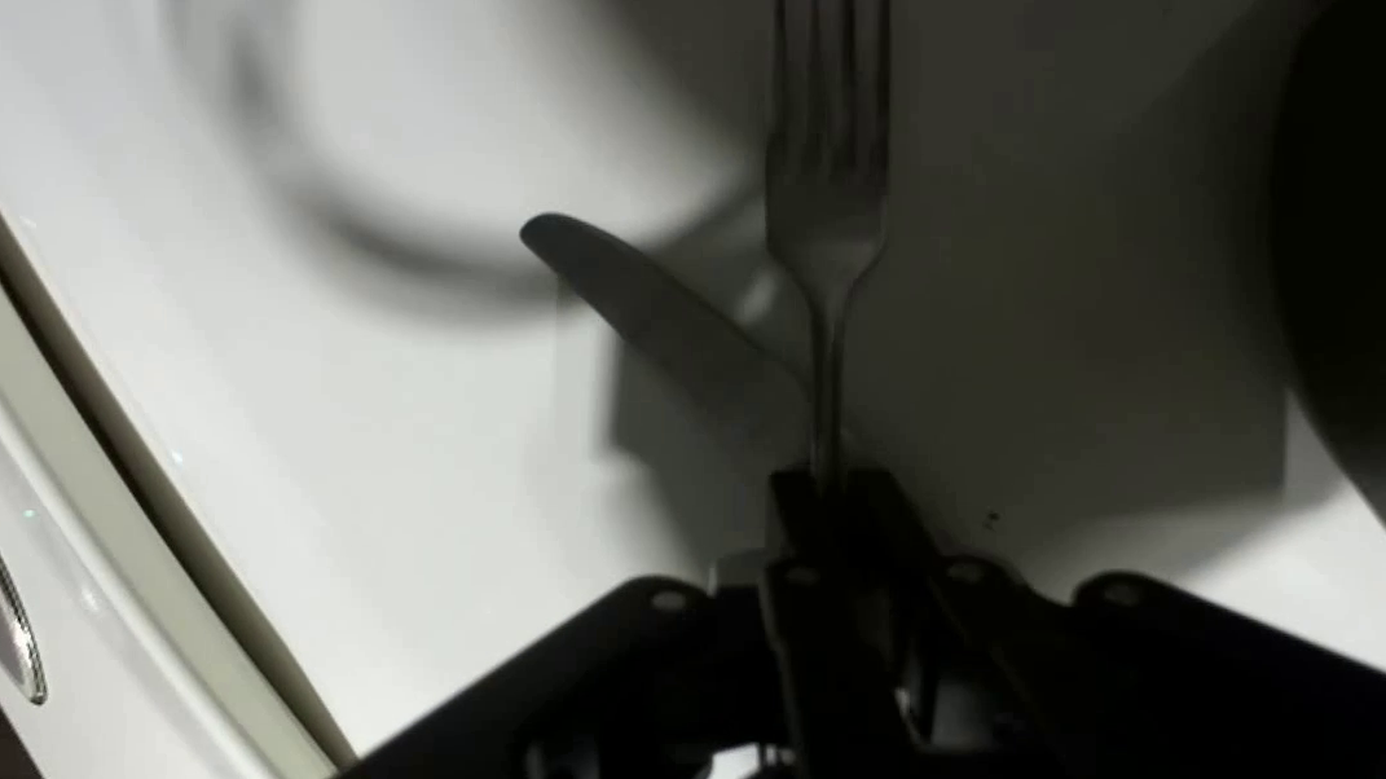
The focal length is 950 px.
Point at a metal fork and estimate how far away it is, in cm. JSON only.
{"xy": [831, 87], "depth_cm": 17.1}
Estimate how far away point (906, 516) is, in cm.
14.8
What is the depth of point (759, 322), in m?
0.185
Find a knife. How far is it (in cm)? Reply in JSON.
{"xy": [744, 391], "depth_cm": 18.3}
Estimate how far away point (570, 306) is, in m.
0.190
